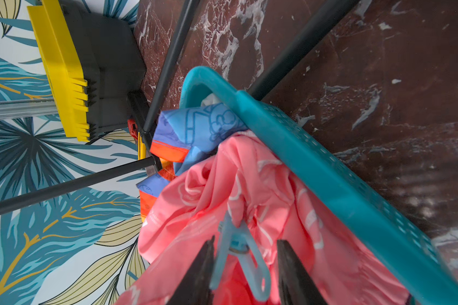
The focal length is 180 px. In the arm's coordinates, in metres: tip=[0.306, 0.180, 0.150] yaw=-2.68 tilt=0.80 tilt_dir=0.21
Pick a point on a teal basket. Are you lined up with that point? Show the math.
Teal basket: pixel (395, 240)
Where the gripper would land, going straight down: (245, 250)
Offset right in the image ≈ 0.053 m
Offset up in the image ≈ 0.006 m
Image right, in the arm's axes = (cos(yaw), sin(yaw)) = (cos(-2.68), sin(-2.68)) = (-0.895, -0.445)
Image up, in the arm's axes = (-sin(yaw), cos(yaw)) = (0.445, -0.895)
Move = offset right × image right + offset up × image up = 0.053 × (-0.895, -0.445) + 0.006 × (0.445, -0.895) = (-0.045, -0.029) m
Goal = tip + move = (0.306, 0.180) + (-0.045, -0.029) = (0.261, 0.151) m
Length of the move = √((-0.045)² + (-0.029)²) = 0.054 m
Lined up (within 0.02 m)? 0.054 ≥ 0.02, so no
